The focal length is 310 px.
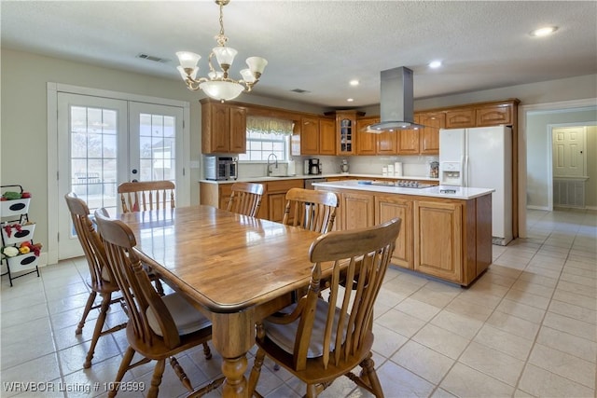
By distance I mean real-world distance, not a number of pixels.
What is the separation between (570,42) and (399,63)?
1628mm

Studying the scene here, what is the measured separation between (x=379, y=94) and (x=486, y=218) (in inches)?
120

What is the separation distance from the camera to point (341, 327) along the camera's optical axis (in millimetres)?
1119

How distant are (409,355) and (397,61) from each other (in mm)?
3124

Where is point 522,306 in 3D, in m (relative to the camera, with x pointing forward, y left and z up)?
(2.55, -1.84, -0.88)

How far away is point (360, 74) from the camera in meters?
4.19

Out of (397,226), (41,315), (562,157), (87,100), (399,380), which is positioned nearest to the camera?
(397,226)

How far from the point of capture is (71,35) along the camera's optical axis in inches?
114

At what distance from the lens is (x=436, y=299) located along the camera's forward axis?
8.92 feet

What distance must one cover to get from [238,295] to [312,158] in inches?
222

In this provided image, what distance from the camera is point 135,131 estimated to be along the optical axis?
4.14m

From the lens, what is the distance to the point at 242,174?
5562mm

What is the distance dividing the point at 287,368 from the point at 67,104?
402 cm

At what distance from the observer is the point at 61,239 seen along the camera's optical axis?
3.73 m

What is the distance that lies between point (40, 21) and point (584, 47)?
5181 mm

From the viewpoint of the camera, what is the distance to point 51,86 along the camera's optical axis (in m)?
3.53

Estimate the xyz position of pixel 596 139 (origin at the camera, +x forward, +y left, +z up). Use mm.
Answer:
(7125, -6810, 1364)

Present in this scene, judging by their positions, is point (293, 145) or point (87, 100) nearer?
point (87, 100)

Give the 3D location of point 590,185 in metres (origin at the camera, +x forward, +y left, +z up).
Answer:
(7.27, -6.82, 0.33)

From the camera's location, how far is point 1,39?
3004 millimetres

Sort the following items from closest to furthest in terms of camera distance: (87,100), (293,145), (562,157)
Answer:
1. (87,100)
2. (293,145)
3. (562,157)

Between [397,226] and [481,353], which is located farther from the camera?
[481,353]

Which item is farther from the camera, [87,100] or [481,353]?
[87,100]
